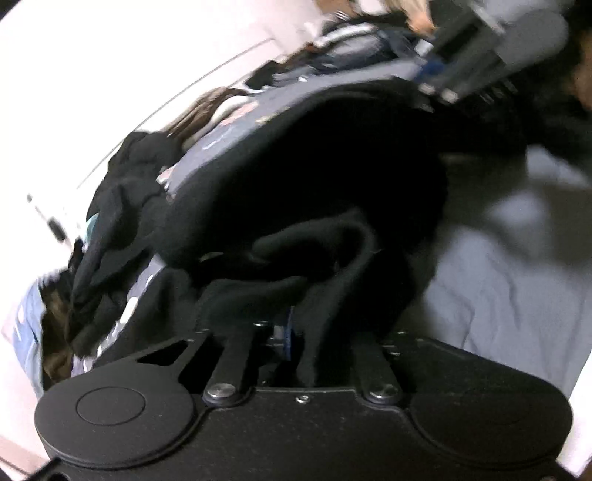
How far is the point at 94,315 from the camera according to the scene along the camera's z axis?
405 mm

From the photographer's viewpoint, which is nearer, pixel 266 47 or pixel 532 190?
pixel 532 190

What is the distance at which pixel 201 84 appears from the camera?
149.1 cm

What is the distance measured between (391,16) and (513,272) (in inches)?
41.85

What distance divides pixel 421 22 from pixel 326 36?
0.694m

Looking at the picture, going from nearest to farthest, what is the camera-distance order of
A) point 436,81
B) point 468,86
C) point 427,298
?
point 468,86 → point 436,81 → point 427,298

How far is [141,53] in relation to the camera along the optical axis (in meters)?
1.214

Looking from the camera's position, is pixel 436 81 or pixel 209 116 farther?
pixel 209 116

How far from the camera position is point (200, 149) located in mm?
1109

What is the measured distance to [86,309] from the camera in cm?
40.0

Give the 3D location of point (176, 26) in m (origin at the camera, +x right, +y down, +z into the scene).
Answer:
(-0.852, -1.432, 1.250)

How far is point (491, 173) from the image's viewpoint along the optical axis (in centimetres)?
24.9

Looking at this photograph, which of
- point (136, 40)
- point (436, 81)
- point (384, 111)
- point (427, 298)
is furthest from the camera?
point (136, 40)

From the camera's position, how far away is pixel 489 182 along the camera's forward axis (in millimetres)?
243

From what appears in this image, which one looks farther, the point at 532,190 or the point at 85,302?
the point at 85,302

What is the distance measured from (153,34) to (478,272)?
2.048 metres

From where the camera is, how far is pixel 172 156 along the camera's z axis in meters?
1.210

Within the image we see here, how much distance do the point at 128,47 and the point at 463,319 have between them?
205.8 centimetres

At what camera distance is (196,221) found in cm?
17.0

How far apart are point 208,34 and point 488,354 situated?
81.83 inches

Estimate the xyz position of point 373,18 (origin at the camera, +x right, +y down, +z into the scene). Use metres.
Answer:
(0.252, -0.824, 0.739)

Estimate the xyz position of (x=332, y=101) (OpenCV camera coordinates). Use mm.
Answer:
(16, -83, 147)

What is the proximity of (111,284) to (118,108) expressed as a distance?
1.445m
